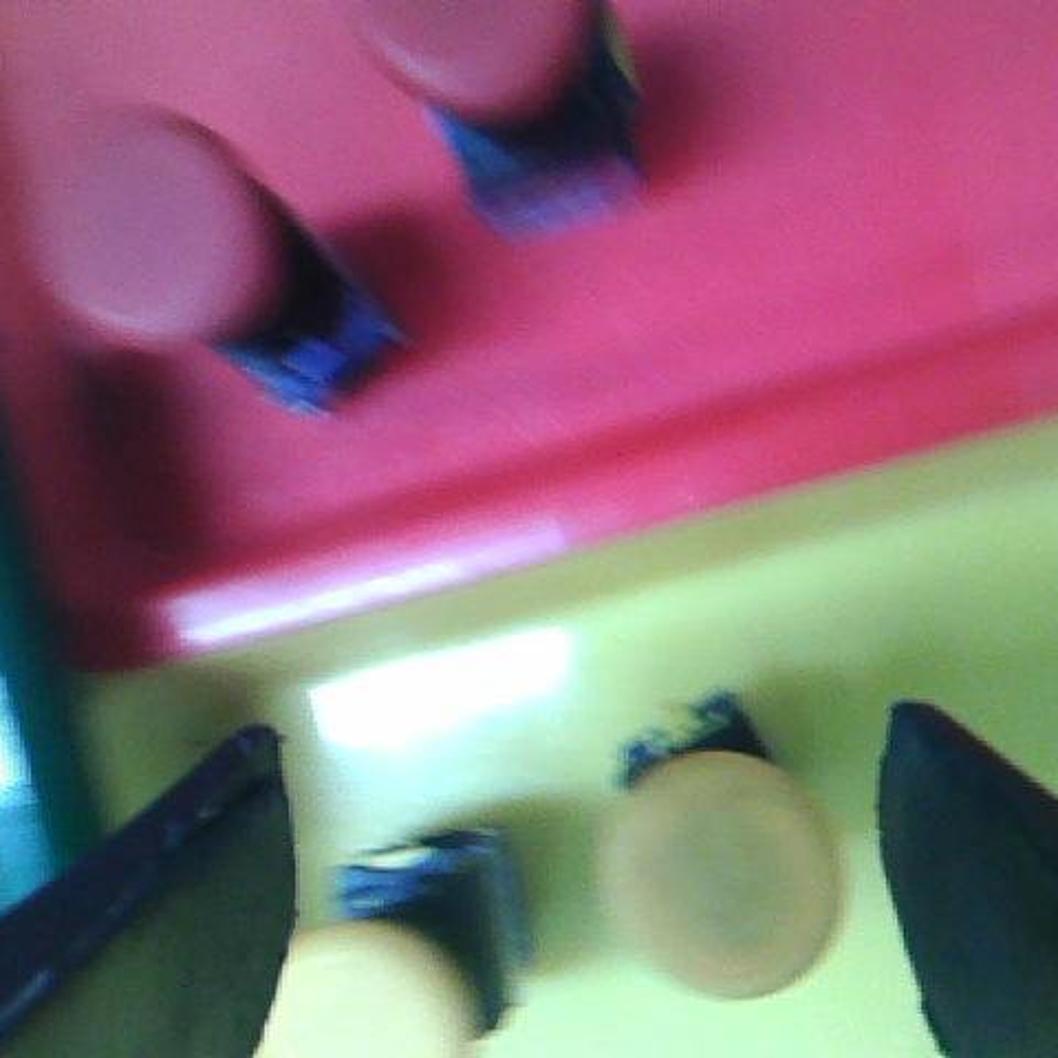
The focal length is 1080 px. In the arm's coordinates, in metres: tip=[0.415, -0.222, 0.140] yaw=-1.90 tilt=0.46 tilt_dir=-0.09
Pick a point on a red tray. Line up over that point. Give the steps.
Red tray: at (926, 225)
Spot straight below the gripper: (666, 693)
Error right in the image ≈ 0.061 m
Error up in the image ≈ 0.101 m
Image right, in the arm's axes = (cos(yaw), sin(yaw)) = (cos(-1.90), sin(-1.90)) = (-0.323, -0.946)
Image up, in the arm's axes = (-sin(yaw), cos(yaw)) = (0.946, -0.323)
Move = error right × image right + error up × image up = 0.061 × (-0.323, -0.946) + 0.101 × (0.946, -0.323) = (0.076, -0.090) m
Goal = tip + move = (0.415, -0.222) + (0.076, -0.090) = (0.491, -0.312) m
Length of the move = √(0.076² + (-0.090)²) = 0.118 m
Lined up to begin with (within 0.02 m)? 0.118 ≥ 0.02, so no
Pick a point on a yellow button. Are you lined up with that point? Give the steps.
Yellow button: at (721, 860)
Spot straight below the gripper: (666, 693)
Error right in the image ≈ 0.012 m
Error up in the image ≈ -0.019 m
Image right, in the arm's axes = (cos(yaw), sin(yaw)) = (cos(-1.90), sin(-1.90)) = (-0.323, -0.946)
Image up, in the arm's axes = (-sin(yaw), cos(yaw)) = (0.946, -0.323)
Move = error right × image right + error up × image up = 0.012 × (-0.323, -0.946) + (-0.019) × (0.946, -0.323) = (-0.022, -0.005) m
Goal = tip + move = (0.415, -0.222) + (-0.022, -0.005) = (0.393, -0.227) m
Length of the move = √((-0.022)² + (-0.005)²) = 0.023 m
Lined up (within 0.02 m)? 0.023 ≥ 0.02, so no
